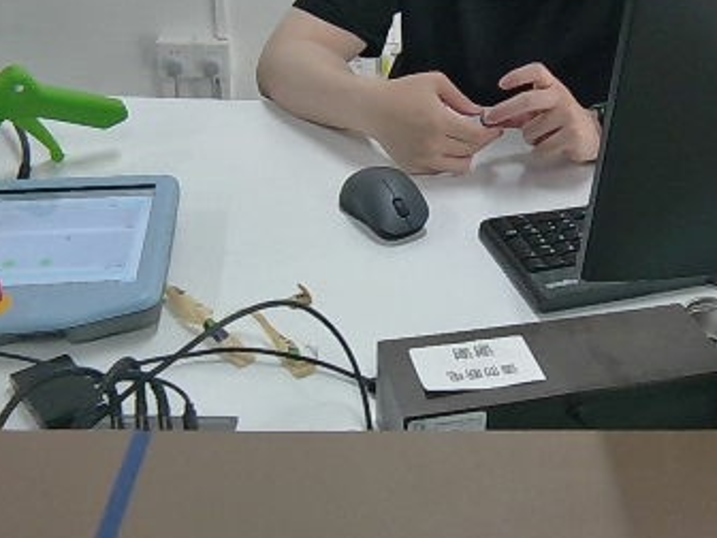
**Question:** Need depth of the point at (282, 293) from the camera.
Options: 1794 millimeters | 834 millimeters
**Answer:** 834 millimeters

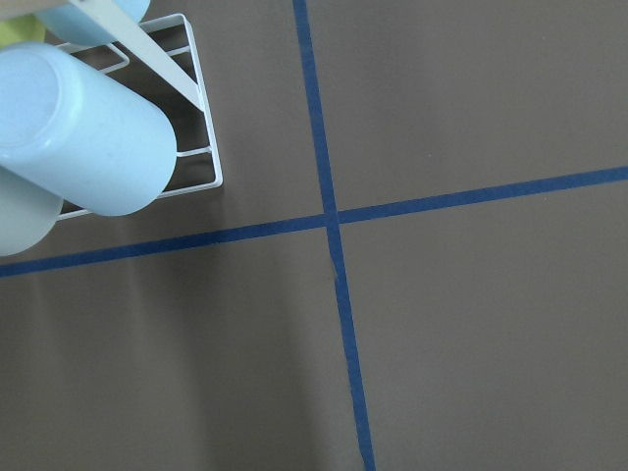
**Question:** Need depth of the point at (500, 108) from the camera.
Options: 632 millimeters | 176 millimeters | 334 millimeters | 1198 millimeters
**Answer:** 334 millimeters

